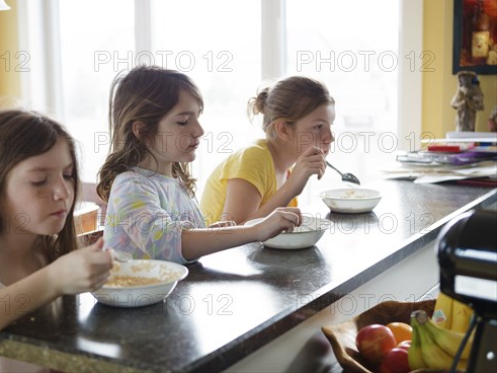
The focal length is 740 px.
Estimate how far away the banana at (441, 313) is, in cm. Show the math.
Edges: (448, 296), (440, 326)
Physical span ≈ 5.8 cm
Apparent span = √((448 − 440)² + (326 − 296)²) = 31 px
Distance = focal length × physical span ÷ apparent span = 740 × 5.8 ÷ 31 = 138.5 cm
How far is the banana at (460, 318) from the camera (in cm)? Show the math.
Edges: (463, 303), (461, 333)
Physical span ≈ 5.5 cm
Apparent span = √((463 − 461)² + (333 − 303)²) = 30 px
Distance = focal length × physical span ÷ apparent span = 740 × 5.5 ÷ 30 = 135.7 cm
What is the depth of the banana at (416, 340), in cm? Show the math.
Edges: (418, 310), (417, 369)
Physical span ≈ 9.9 cm
Apparent span = √((418 − 417)² + (369 − 310)²) = 59 px
Distance = focal length × physical span ÷ apparent span = 740 × 9.9 ÷ 59 = 124.2 cm
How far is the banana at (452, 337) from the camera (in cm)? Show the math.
Edges: (429, 329), (473, 338)
Physical span ≈ 7.2 cm
Apparent span = √((473 − 429)² + (338 − 329)²) = 45 px
Distance = focal length × physical span ÷ apparent span = 740 × 7.2 ÷ 45 = 118.4 cm
